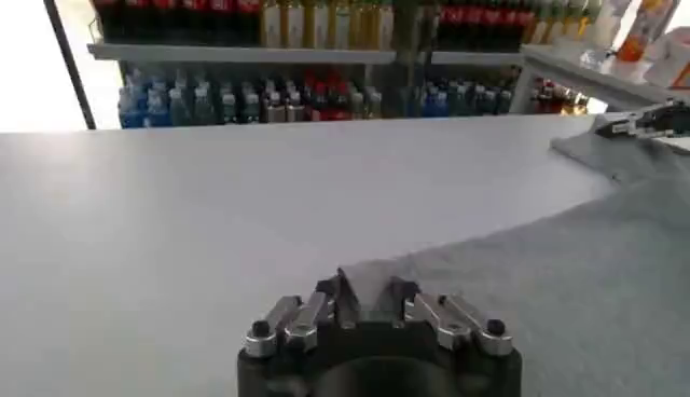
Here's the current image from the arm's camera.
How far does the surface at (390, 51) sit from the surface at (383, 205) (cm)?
100.7 centimetres
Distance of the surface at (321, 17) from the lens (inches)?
42.5 inches
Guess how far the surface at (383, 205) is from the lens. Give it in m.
0.317 metres
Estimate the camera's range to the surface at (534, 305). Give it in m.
0.225 metres
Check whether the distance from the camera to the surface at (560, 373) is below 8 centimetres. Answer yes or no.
no
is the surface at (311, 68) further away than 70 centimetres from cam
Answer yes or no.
yes
